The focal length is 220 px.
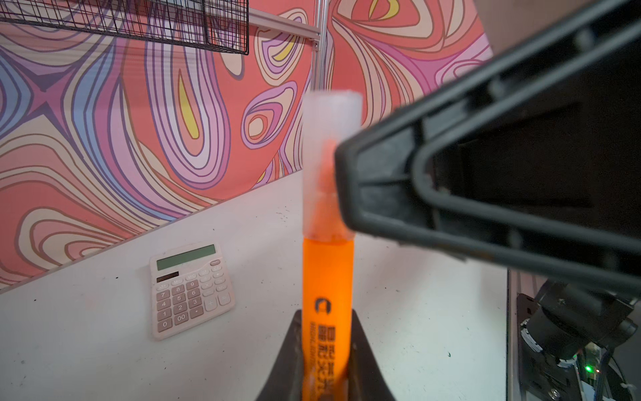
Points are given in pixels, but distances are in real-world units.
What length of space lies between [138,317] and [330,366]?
443 mm

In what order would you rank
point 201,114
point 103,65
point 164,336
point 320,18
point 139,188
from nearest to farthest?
point 164,336, point 103,65, point 139,188, point 201,114, point 320,18

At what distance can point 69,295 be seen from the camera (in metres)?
0.38

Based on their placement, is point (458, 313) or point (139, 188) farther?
point (139, 188)

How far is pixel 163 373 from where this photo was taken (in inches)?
11.89

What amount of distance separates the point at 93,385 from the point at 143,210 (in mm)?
350

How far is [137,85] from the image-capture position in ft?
1.52

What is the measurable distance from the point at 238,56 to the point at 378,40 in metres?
0.41

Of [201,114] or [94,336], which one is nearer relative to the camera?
[94,336]

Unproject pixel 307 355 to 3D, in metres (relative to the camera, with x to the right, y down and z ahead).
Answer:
(-0.005, 0.044, 0.066)

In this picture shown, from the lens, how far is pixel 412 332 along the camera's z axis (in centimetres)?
38.5

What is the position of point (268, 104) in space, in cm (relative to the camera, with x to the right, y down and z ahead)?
(-17.6, -28.3, 73.4)

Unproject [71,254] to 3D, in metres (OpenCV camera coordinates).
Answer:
(-0.515, 0.111, 0.459)

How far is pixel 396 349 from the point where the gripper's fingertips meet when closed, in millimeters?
341

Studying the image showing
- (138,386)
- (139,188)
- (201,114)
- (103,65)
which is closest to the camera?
(138,386)

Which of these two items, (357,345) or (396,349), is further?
(396,349)

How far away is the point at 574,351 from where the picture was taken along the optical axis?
1.098 feet

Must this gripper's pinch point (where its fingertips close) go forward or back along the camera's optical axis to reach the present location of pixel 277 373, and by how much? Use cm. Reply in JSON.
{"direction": "back", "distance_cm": 3.7}

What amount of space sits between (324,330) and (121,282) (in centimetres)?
52.0

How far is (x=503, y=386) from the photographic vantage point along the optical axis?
0.33 m

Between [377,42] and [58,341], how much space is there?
911mm

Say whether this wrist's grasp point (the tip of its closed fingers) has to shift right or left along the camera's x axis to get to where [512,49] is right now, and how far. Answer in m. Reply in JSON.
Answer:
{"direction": "right", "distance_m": 0.035}

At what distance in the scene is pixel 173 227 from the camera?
550 mm

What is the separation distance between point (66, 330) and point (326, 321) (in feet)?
1.63

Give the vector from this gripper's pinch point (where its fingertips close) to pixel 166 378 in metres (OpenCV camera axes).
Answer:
(-0.207, 0.175, 0.204)

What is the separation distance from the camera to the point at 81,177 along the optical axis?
43.9 centimetres

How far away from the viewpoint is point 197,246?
445 mm
